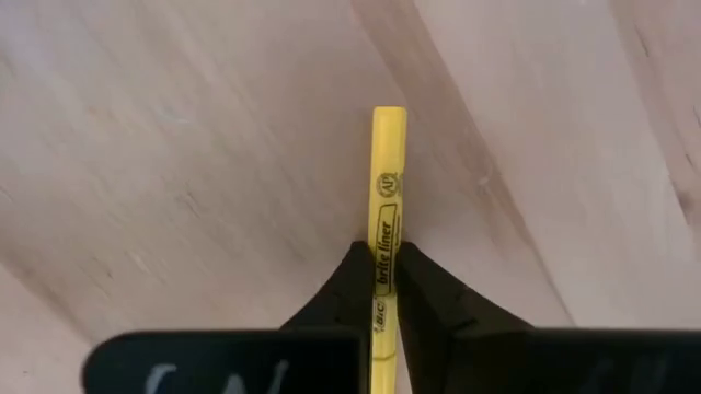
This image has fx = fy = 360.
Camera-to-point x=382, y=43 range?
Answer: approximately 3.6 inches
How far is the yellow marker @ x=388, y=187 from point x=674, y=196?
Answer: approximately 3.7 inches
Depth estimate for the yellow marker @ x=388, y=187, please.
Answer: approximately 3.9 inches
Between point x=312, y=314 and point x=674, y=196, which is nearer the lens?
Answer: point x=312, y=314
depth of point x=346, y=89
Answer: approximately 3.7 inches
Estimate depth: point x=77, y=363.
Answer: approximately 4.3 inches
